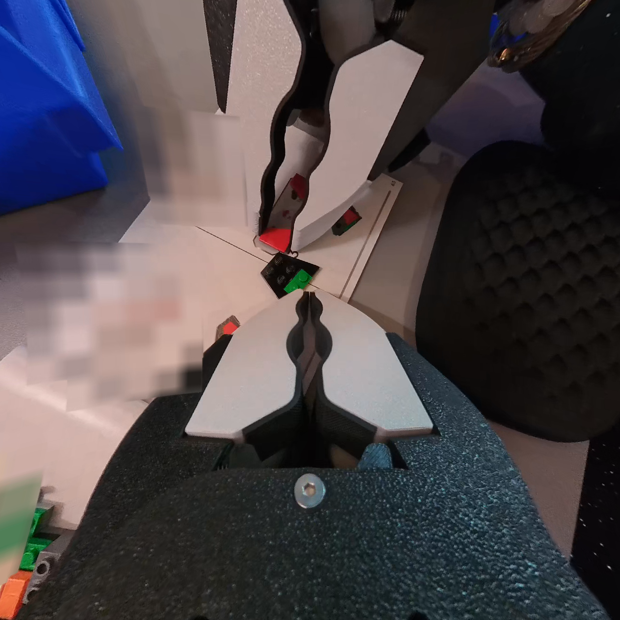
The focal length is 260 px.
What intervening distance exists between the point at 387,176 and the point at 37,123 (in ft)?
0.566

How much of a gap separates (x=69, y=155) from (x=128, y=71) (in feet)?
0.304

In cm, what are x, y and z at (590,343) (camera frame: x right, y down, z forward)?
(15.6, 1.8, 14.5)

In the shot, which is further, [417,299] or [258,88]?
[417,299]

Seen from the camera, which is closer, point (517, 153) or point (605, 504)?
point (605, 504)

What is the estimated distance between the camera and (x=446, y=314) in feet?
0.465

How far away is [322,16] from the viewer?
101 millimetres

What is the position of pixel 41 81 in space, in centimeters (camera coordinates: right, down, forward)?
(-9.1, -7.7, 8.8)

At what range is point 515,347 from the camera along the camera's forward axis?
5.47 inches

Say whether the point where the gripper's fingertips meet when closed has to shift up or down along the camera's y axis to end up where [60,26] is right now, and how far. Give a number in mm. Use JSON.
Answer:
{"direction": "up", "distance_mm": 112}

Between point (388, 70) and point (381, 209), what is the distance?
0.264 ft

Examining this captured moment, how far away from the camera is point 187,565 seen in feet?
0.135

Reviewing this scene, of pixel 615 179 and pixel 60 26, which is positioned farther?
pixel 615 179

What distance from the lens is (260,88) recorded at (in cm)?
10.1

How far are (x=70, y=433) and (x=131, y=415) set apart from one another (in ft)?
0.078

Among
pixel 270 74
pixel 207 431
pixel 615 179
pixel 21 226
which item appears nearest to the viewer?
pixel 207 431

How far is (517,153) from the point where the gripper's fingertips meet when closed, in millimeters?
168

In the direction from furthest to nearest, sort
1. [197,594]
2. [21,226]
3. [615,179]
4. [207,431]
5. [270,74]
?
[615,179] > [21,226] > [270,74] > [207,431] > [197,594]

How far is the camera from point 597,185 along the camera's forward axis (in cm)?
17.0

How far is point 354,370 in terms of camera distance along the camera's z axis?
0.080 meters

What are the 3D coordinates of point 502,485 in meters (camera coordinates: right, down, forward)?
(0.039, 0.036, 0.053)

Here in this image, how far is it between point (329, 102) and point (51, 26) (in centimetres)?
11.8

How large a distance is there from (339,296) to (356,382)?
0.259 feet

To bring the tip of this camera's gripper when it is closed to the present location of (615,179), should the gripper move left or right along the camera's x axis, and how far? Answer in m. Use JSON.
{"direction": "right", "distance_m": 0.193}

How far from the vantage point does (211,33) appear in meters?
0.095

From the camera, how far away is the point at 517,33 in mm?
130

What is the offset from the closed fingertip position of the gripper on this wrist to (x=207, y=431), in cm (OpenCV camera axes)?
(-2.5, 3.9, -8.0)
